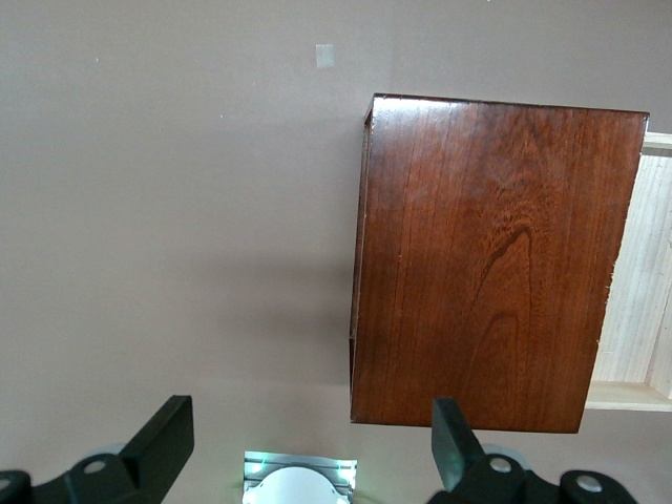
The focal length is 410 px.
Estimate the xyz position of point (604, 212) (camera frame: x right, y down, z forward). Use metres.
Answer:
(0.258, -0.043, 0.392)

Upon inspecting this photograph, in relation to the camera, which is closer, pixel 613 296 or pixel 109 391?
pixel 613 296

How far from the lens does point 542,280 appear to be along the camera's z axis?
408 mm

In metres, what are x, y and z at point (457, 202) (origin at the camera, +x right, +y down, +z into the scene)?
(0.113, -0.052, 0.391)

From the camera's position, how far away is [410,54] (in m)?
0.55

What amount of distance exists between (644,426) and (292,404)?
593mm

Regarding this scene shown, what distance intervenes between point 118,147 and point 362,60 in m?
0.37

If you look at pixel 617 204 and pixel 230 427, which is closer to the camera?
pixel 617 204

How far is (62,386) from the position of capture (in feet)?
2.20

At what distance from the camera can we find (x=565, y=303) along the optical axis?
16.30 inches

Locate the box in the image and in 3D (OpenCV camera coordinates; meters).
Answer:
(482,263), at (0.143, 0.006, 0.405)

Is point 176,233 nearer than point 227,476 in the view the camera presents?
Yes

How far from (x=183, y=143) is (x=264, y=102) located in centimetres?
13.1

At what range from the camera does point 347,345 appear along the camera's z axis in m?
0.65

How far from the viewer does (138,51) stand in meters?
0.56

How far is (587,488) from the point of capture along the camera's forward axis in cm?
9.3

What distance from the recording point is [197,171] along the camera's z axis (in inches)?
23.29

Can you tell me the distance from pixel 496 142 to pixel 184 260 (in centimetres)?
46.9
